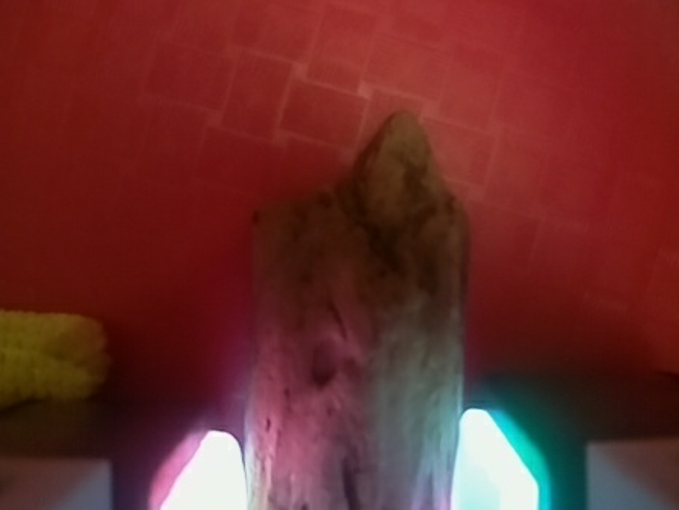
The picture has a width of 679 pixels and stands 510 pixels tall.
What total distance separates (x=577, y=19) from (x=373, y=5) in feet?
0.10

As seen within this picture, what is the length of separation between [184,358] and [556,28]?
70 mm

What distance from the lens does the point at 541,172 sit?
2.82 inches

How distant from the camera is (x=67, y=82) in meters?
0.07

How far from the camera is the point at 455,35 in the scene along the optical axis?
0.07m

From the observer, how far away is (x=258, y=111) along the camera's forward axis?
0.07 meters

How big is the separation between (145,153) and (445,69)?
1.69 inches

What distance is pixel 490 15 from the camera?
69mm

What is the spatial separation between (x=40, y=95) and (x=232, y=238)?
32 millimetres

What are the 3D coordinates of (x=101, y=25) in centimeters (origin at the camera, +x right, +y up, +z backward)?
(-3.2, 3.1, -6.4)

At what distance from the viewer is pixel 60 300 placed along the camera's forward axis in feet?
0.22

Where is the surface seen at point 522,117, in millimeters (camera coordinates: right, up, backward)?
(26, 19, -71)

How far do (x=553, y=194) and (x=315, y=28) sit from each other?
41mm

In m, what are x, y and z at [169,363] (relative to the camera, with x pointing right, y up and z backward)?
(-0.024, -0.015, -0.069)

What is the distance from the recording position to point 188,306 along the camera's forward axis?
69 mm

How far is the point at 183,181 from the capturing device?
2.65 inches

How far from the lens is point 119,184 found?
0.07 m
